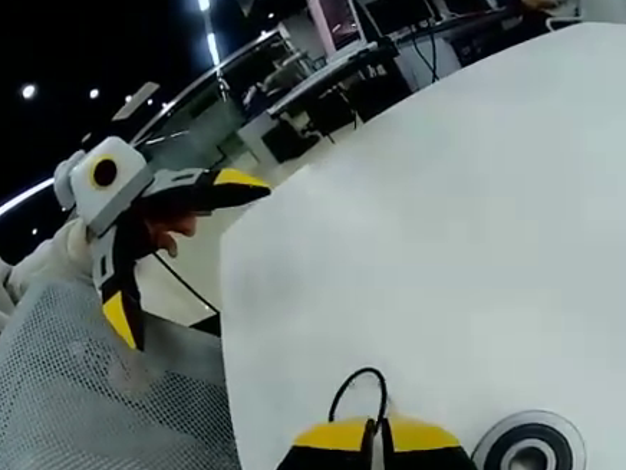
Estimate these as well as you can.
(1) Does the camera see pixel <289, 360> at a greater distance than pixel <233, 143>? Reply YES or NO.
Solution: NO.
(2) What distance separates pixel <620, 263> from the camera? I need it in millimetres.
Solution: 93 millimetres.
(3) Could you estimate how far pixel <513, 360> is from the camera? I need it in millimetres.
Solution: 104 millimetres.
(4) What's the range from the camera to pixel <190, 469>? I need it in millimetres.
Solution: 155 millimetres.
(5) Let me know the depth of pixel <287, 42>. I need it in millimetres.
Solution: 4134 millimetres.
(6) How far does pixel <180, 148> lie from the point of view of this shot? I need it in millimetres.
Solution: 4809 millimetres.
(7) Please estimate how far pixel <233, 143> lies from pixel <287, 42>. I need it in millimetres.
Solution: 1865 millimetres.
